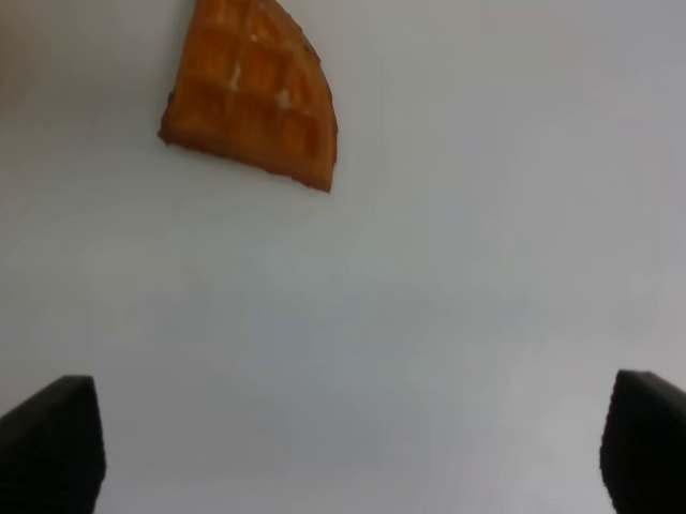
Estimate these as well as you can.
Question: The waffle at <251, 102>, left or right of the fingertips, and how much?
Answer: Left: 3.8 centimeters

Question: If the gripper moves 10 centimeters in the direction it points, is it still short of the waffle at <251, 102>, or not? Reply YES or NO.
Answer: YES

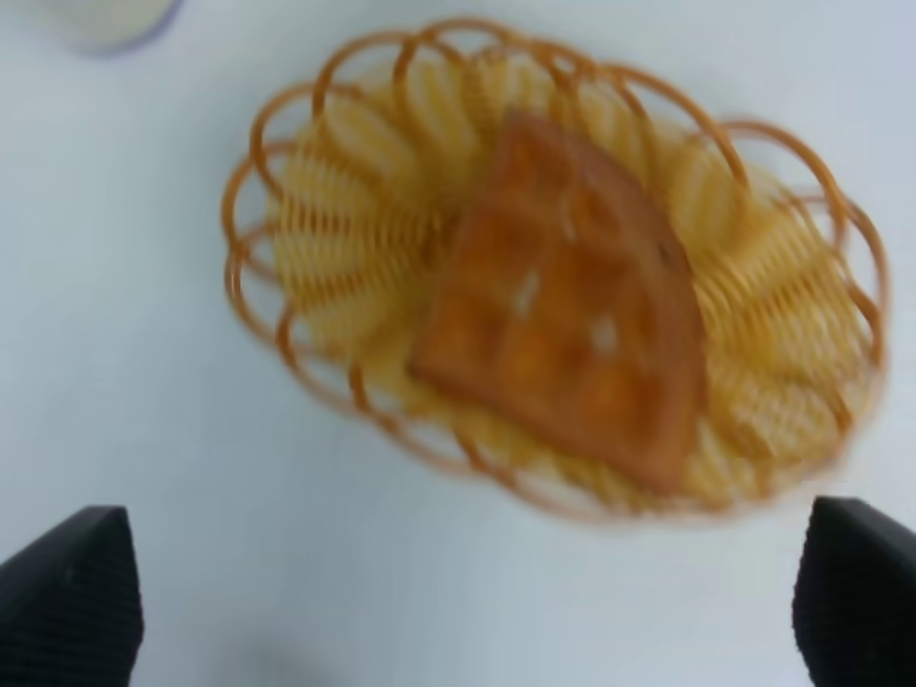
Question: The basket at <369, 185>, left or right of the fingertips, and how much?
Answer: Left: 2.6 centimeters

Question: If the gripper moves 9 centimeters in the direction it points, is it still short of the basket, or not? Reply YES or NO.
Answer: YES

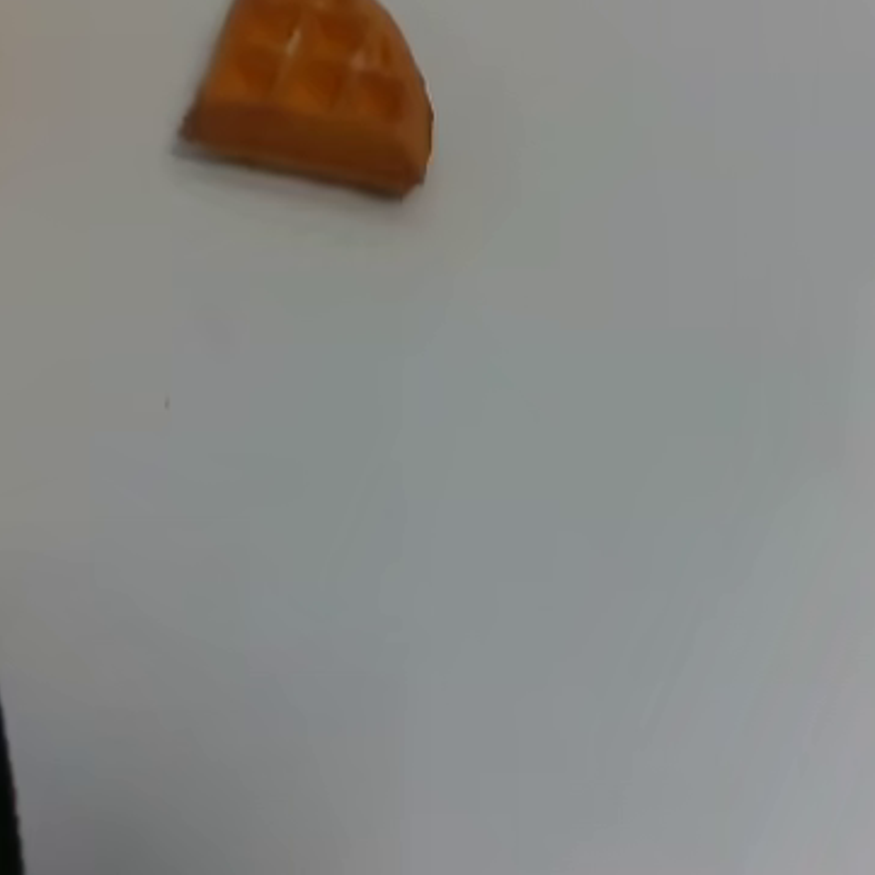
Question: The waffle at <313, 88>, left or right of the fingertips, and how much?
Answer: Left: 7.4 centimeters

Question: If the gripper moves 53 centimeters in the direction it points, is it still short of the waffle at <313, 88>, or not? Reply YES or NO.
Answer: NO

